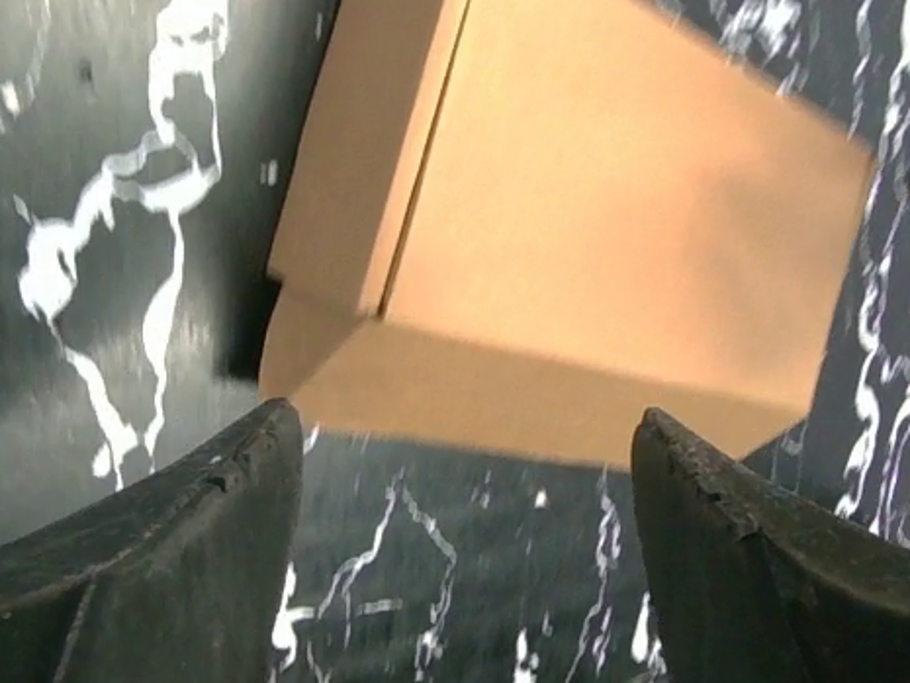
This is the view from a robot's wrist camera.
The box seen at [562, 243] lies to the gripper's right.
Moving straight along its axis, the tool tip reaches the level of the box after 6 cm.
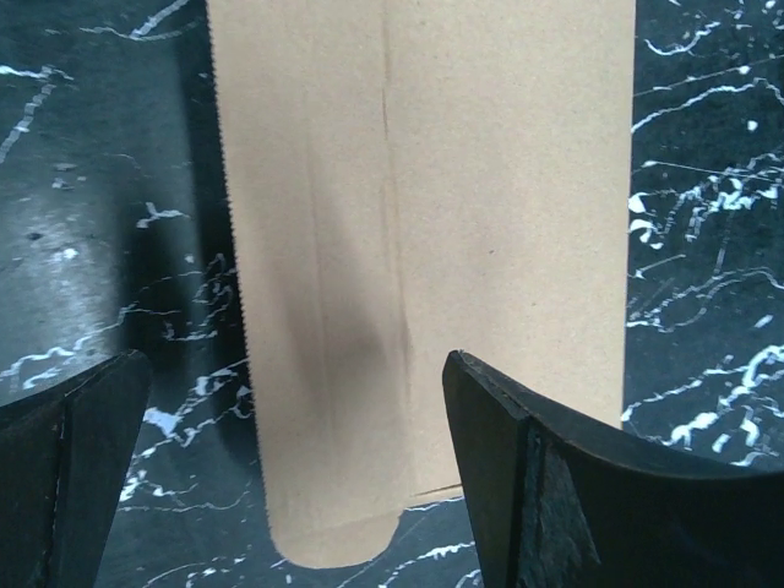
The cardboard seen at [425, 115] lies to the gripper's right.
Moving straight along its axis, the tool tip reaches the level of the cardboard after 7 cm.
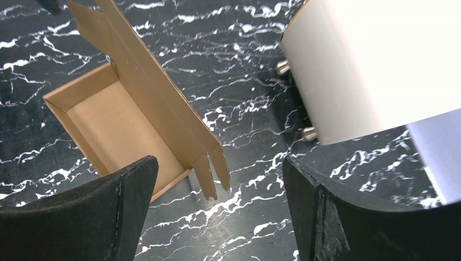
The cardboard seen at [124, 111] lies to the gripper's left.
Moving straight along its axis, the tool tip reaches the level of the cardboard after 17 cm.
